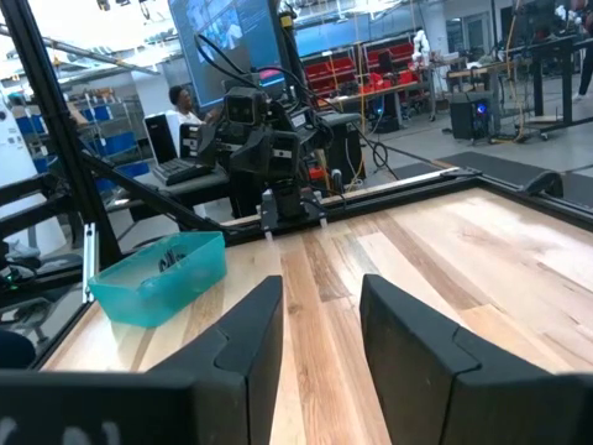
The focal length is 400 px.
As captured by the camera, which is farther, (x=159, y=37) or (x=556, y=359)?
(x=159, y=37)

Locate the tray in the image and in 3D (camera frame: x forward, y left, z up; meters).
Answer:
(158, 277), at (0.530, 0.187, -0.075)

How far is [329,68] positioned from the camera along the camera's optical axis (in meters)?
4.28

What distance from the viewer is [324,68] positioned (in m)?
4.29

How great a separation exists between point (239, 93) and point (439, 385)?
0.59 m

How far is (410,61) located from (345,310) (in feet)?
15.10

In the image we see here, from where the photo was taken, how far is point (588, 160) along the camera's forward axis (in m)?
3.06

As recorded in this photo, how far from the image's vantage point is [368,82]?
4415 mm

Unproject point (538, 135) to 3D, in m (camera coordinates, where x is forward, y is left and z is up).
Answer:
(3.991, -2.388, 0.862)

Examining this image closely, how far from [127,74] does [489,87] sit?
3.83 meters

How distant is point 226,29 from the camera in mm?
1079

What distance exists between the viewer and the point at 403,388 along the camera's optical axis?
75mm

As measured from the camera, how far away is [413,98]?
15.132ft

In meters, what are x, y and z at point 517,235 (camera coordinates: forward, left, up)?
(0.555, -0.304, -0.018)

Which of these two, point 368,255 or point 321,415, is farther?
point 368,255

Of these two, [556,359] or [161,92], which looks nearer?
[556,359]

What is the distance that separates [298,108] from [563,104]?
394.2 centimetres

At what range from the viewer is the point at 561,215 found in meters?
0.58
